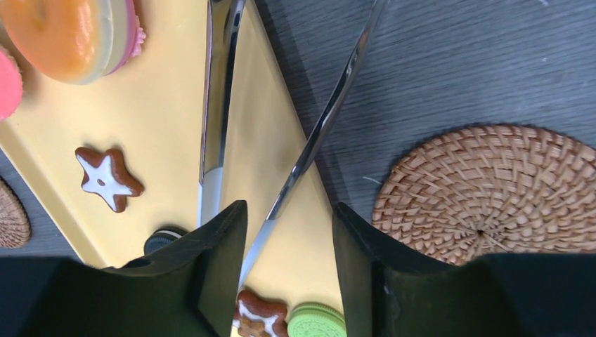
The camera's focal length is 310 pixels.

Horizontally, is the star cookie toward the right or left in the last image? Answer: left
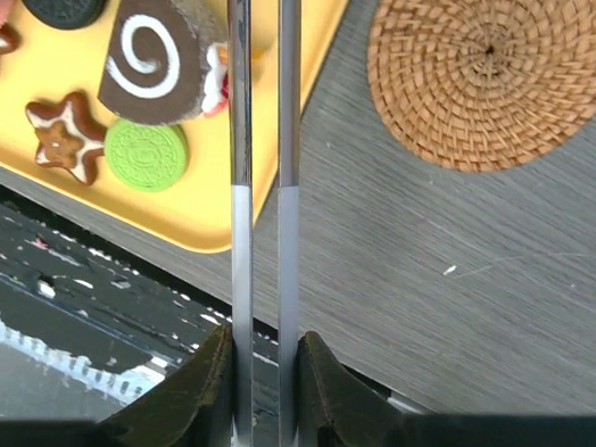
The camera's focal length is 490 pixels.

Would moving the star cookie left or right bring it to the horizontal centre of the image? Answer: right
